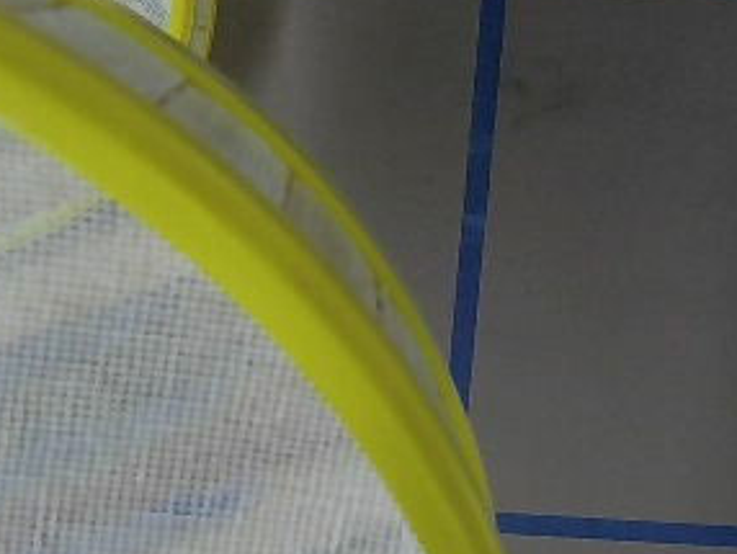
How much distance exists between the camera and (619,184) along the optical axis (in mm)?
494

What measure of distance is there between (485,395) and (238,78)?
0.169 meters

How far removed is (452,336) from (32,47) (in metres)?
0.408

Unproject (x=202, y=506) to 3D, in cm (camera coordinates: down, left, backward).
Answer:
(3.1, 2.2, -16.2)

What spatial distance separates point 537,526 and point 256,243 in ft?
1.436

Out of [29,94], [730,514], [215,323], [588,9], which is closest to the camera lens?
[29,94]

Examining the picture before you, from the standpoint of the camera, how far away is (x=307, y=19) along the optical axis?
0.485 meters

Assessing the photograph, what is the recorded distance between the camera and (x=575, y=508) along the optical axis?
1.717ft

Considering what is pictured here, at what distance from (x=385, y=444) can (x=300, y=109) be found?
383 mm

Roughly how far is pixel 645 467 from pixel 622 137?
0.478 feet

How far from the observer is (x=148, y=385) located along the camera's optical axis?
0.156 meters

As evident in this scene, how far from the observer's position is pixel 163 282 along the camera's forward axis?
0.151 meters

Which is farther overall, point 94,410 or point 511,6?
point 511,6

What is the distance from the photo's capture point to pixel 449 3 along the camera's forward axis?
48.2 centimetres

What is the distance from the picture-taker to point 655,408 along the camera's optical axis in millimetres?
513

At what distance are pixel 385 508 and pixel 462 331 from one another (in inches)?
13.75

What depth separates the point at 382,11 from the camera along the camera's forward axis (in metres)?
0.484

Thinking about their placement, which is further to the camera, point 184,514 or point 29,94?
point 184,514

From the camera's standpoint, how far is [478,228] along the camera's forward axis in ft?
1.641

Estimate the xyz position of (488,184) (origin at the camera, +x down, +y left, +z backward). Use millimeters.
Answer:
(-39, -50, -496)

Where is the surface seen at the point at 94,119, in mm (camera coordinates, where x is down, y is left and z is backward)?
(-14, 24, -108)

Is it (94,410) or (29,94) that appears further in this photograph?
(94,410)

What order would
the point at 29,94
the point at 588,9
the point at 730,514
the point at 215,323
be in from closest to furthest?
the point at 29,94, the point at 215,323, the point at 588,9, the point at 730,514
